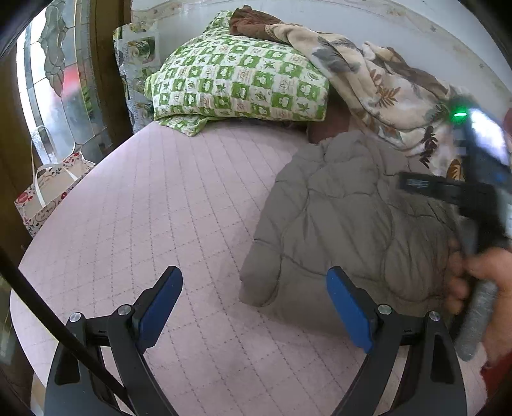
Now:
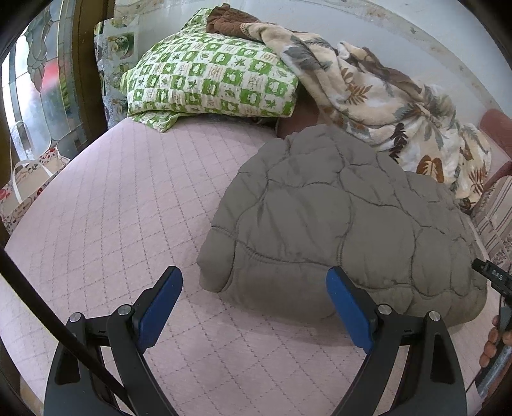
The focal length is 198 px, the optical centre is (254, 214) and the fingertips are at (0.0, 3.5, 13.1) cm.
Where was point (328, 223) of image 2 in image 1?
[372, 237]
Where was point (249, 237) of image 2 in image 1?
[295, 252]
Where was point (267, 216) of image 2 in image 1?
[312, 230]
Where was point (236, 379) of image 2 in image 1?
[270, 391]
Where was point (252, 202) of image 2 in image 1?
[295, 213]
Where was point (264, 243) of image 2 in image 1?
[311, 258]
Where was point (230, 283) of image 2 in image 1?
[274, 298]
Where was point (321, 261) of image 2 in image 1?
[367, 276]
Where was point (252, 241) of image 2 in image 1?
[298, 256]
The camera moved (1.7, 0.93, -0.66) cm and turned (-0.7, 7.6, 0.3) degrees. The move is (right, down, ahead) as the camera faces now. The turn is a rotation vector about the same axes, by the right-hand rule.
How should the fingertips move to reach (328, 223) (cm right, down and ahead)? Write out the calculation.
Match in image 1: (372, 237)
Lens distortion: too large to triangulate
Estimated depth ≈ 16.9 cm
Right of the camera ≈ 6.6 cm
Down from the camera ≈ 0.8 cm
Offset = (right, down, depth) - fingertips = (6.6, 0.8, 16.9) - (0.0, 3.5, 13.1) = (6.6, -2.7, 3.8) cm
Is that point where the fingertips would close? no
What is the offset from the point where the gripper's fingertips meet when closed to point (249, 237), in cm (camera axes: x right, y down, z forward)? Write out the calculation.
Match in image 1: (295, 252)
Lens distortion: too large to triangulate
Estimated depth ≈ 16.7 cm
Right of the camera = (x - centre x) * depth / focal length = (249 - 254) * 16.7 / 198 = -0.4 cm
Down from the camera = (y - centre y) * depth / focal length = (237 - 214) * 16.7 / 198 = 1.9 cm
Offset = (right, down, depth) - fingertips = (-0.4, 1.9, 16.7) - (0.0, 3.5, 13.1) = (-0.4, -1.6, 3.6) cm
Is that point where the fingertips would close? no
